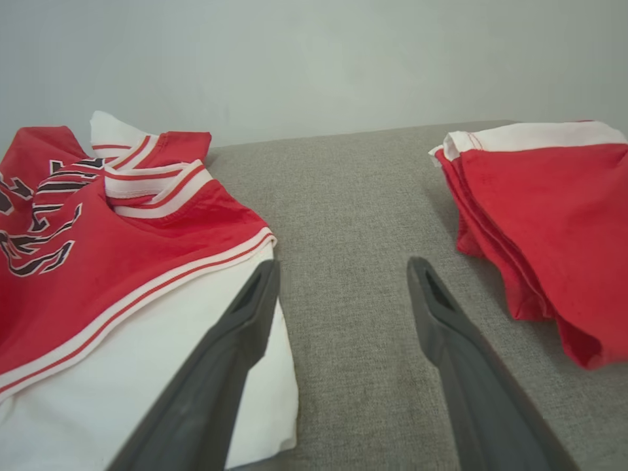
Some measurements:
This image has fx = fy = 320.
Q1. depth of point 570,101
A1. roughly 0.508 metres

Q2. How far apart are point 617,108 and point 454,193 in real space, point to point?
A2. roughly 0.584 metres

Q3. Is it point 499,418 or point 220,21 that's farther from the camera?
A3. point 220,21

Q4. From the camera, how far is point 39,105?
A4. roughly 0.550 metres

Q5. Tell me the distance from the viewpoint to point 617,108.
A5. roughly 0.508 metres

